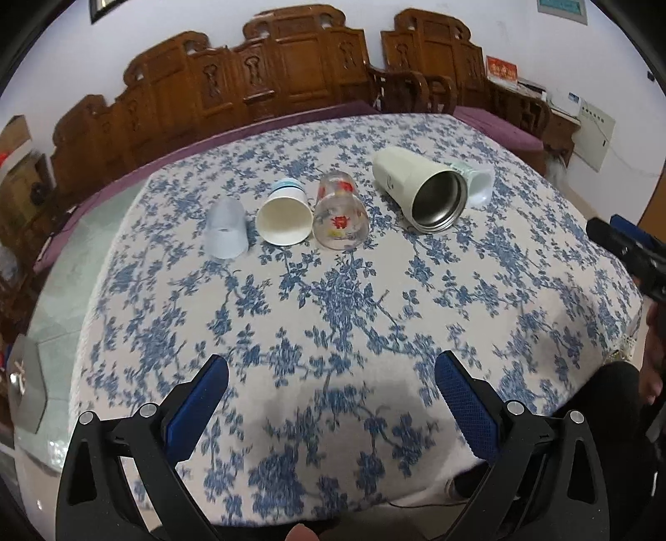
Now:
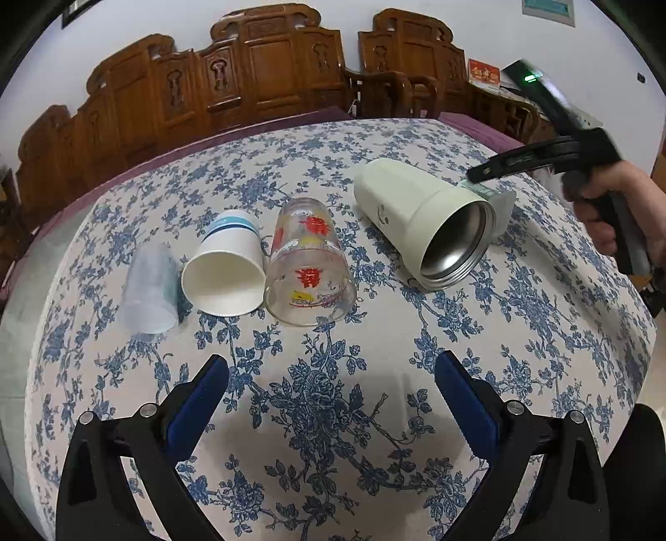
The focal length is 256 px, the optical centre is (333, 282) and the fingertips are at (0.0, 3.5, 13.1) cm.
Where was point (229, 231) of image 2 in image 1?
[287, 189]
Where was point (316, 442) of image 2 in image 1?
[341, 316]
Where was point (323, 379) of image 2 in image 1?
[347, 280]
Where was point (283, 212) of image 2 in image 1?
[323, 179]
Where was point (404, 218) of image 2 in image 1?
[401, 182]
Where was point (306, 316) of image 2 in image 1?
[337, 244]
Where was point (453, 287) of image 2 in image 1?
[439, 233]
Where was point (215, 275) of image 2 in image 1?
[279, 217]
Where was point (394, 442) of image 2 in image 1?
[393, 320]
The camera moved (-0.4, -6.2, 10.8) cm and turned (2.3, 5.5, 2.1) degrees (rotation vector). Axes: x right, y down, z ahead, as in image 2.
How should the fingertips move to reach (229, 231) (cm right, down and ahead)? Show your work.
In image 1: (287, 189)
Lens distortion: too large to triangulate
Estimated depth: about 19.5 cm
Right of the camera: about -8.5 cm
Down from the camera: about -4.2 cm
From the fingertips = (right, down, depth) - fingertips = (-8.5, -4.2, 19.5) - (0.0, 3.5, 13.1) = (-8.5, -7.7, 6.4) cm
Between the fingers? no
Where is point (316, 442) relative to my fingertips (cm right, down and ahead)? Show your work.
In image 1: (341, 316)
Lens distortion: too large to triangulate
Estimated depth: about 14.7 cm
Right of the camera: about -1.1 cm
Down from the camera: about 10.6 cm
From the fingertips = (right, down, depth) - fingertips = (-1.1, 10.6, 14.7) - (0.0, 3.5, 13.1) = (-1.1, 7.1, 1.6) cm
Between the fingers? no
